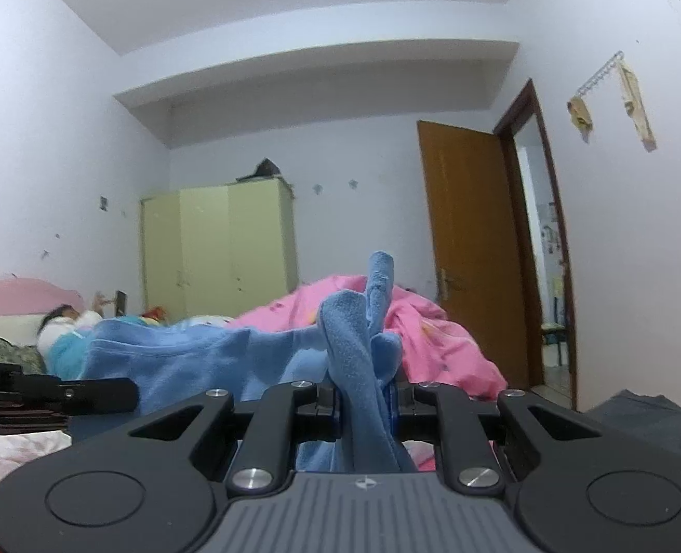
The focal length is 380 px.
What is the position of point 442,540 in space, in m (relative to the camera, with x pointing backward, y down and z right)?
(-0.043, 0.037, 0.013)

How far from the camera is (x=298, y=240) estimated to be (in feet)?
9.163

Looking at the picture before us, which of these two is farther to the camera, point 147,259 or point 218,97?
point 218,97

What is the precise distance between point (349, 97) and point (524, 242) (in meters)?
1.741

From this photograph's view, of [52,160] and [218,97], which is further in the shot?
[218,97]

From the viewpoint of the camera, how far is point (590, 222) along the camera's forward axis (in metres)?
1.570

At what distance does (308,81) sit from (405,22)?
1.079m

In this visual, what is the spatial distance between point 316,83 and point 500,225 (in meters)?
1.810

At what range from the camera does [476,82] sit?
8.861 ft

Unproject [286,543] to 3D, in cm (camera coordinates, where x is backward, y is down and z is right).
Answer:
(-4.4, 3.7, -0.8)

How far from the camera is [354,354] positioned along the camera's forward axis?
107mm

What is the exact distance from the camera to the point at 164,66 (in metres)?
2.078

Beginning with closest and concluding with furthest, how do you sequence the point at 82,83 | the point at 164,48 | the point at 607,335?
the point at 607,335
the point at 82,83
the point at 164,48

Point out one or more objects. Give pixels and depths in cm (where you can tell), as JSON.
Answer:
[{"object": "person", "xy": [64, 325]}, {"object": "dark folded garment", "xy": [676, 431], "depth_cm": 28.5}, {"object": "brown door", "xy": [473, 250], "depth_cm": 245.4}, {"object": "green wardrobe", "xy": [217, 250], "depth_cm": 243.5}]

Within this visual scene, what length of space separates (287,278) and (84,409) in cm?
231.4

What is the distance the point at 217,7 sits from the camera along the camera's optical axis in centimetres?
189.6

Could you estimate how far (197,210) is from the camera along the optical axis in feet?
8.006

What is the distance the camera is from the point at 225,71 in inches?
85.29
